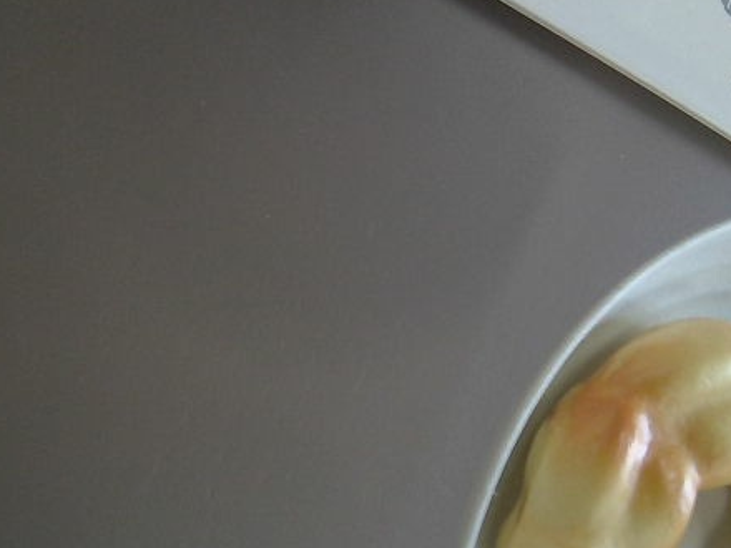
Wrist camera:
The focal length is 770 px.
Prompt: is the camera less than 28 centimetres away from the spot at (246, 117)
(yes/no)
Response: No

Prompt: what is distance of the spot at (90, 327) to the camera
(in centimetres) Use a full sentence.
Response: The estimated depth of the spot at (90, 327) from the camera is 35.0 centimetres.

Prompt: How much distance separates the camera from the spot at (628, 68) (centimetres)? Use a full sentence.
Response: The estimated depth of the spot at (628, 68) from the camera is 42.8 centimetres.

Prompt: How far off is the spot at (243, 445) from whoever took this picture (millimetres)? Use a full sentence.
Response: In this image, the depth of the spot at (243, 445) is roughly 368 millimetres.

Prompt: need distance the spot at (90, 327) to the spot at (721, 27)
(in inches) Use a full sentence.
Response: The estimated distance from the spot at (721, 27) to the spot at (90, 327) is 15.1 inches.

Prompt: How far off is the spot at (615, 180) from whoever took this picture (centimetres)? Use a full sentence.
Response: The camera sees the spot at (615, 180) at a depth of 42.8 centimetres.

